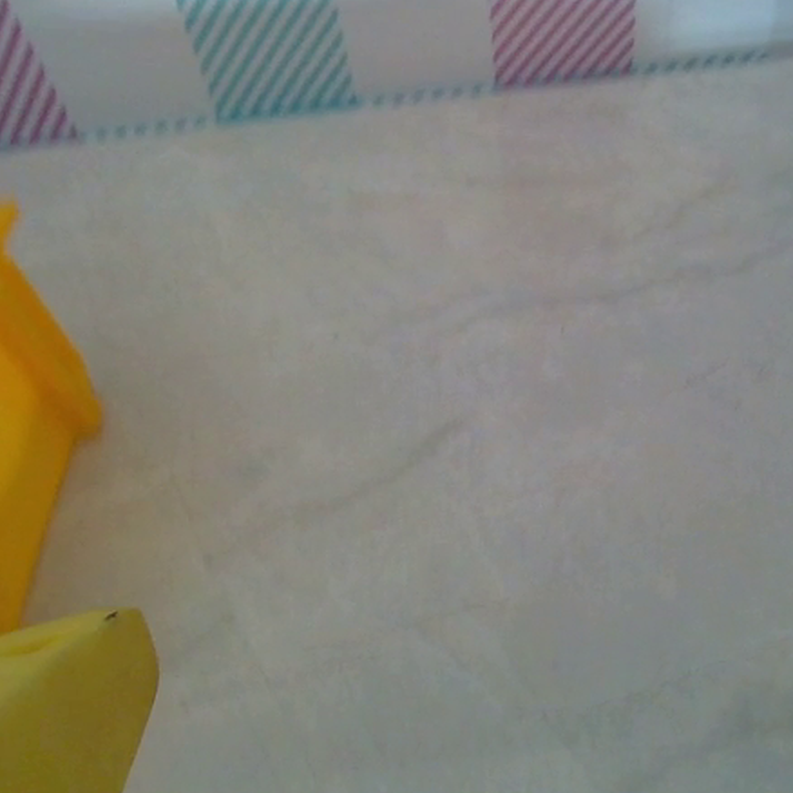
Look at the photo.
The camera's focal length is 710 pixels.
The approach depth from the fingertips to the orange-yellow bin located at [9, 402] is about 11.8 centimeters.
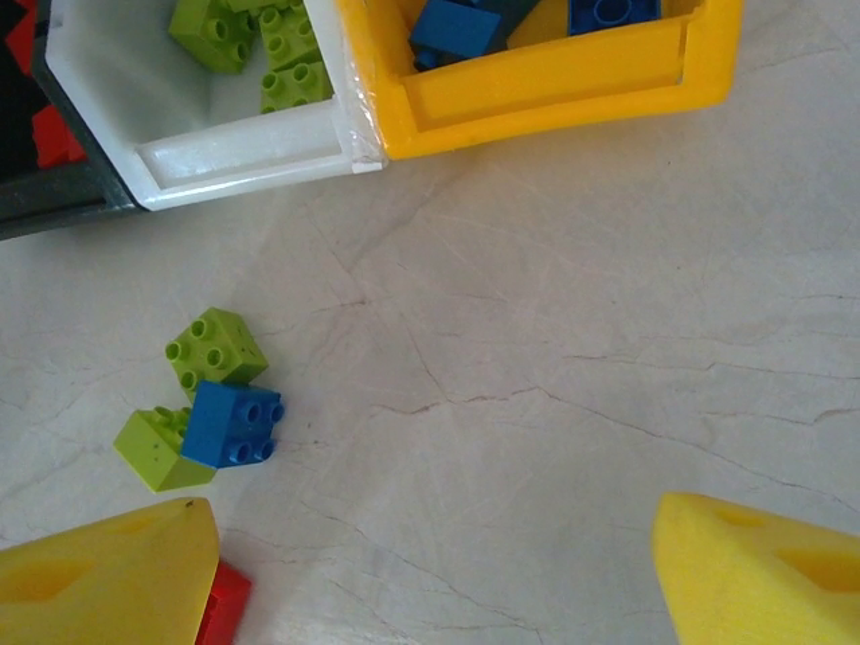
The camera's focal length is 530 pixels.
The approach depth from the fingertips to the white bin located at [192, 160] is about 16.2 centimeters.
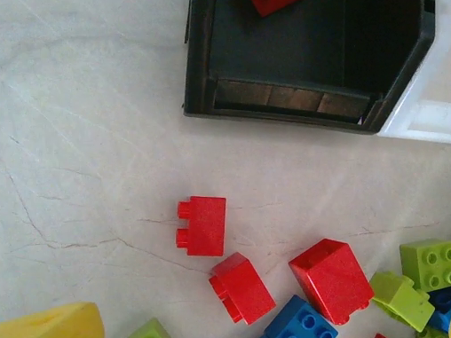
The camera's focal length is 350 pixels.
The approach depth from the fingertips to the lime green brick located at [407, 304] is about 9.7 centimeters.
